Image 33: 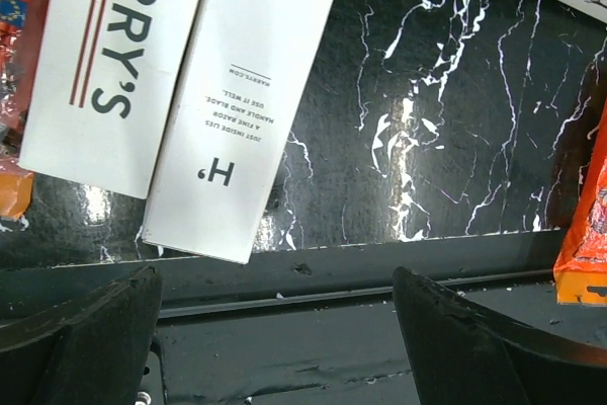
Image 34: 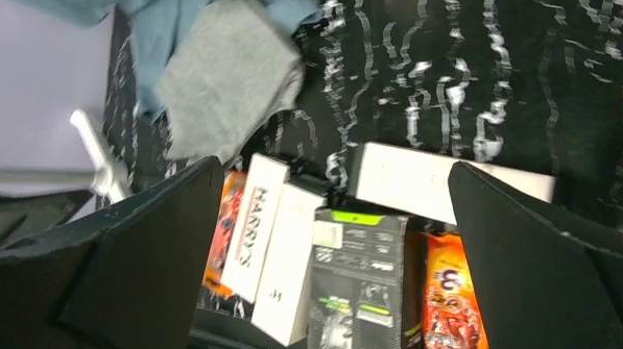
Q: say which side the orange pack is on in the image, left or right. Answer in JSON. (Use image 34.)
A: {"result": "right"}
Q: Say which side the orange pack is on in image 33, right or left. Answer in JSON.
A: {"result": "right"}
